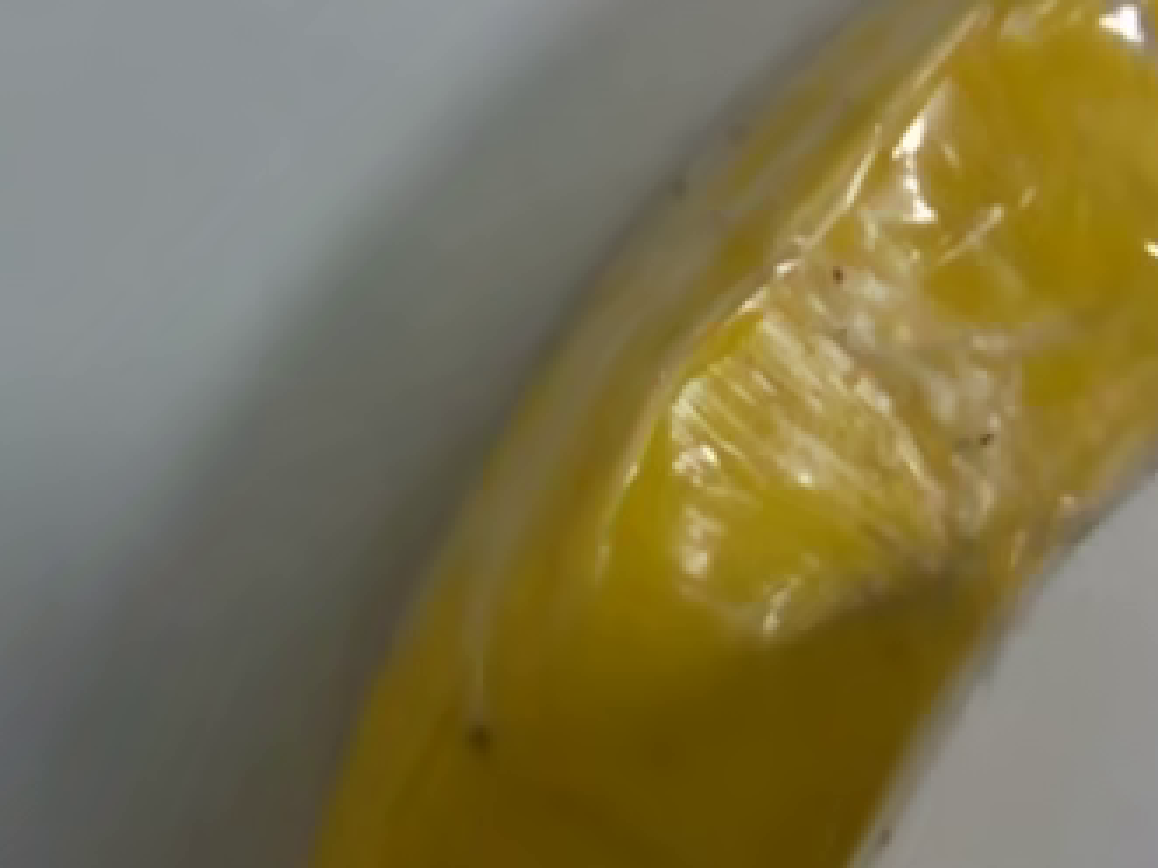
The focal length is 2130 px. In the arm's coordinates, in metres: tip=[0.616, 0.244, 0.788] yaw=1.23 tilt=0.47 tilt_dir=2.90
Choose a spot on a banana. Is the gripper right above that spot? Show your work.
Banana: pixel (1047, 197)
Spot straight below the gripper: (341, 763)
Gap right in the picture: about 0.045 m
Gap up in the picture: about 0.035 m
Picture right, in the arm's axes = (cos(yaw), sin(yaw)) = (cos(1.23), sin(1.23)) = (0.334, 0.942)
Picture up, in the arm's axes = (-sin(yaw), cos(yaw)) = (-0.942, 0.334)
Move = gap right * picture right + gap up * picture up = 0.045 * (0.334, 0.942) + 0.035 * (-0.942, 0.334) = (-0.018, 0.054) m
Target = tip + move = (0.616, 0.244) + (-0.018, 0.054) = (0.598, 0.298) m
Length of the move = sqrt((-0.018)^2 + 0.054^2) = 0.057 m
Lined up (within 0.02 m)? 0.057 >= 0.02, so no
